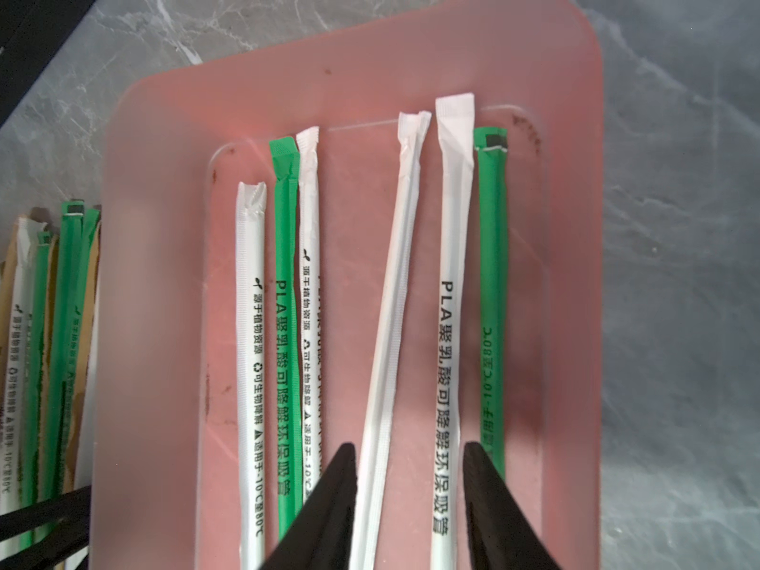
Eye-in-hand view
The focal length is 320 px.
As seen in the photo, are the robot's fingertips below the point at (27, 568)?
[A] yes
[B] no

[B] no

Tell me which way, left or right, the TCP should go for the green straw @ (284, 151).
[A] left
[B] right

[A] left

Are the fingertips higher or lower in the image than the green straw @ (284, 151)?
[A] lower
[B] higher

[A] lower

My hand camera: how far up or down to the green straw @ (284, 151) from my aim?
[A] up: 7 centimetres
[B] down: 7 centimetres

[A] up: 7 centimetres

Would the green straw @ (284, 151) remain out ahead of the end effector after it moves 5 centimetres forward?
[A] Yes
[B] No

[A] Yes

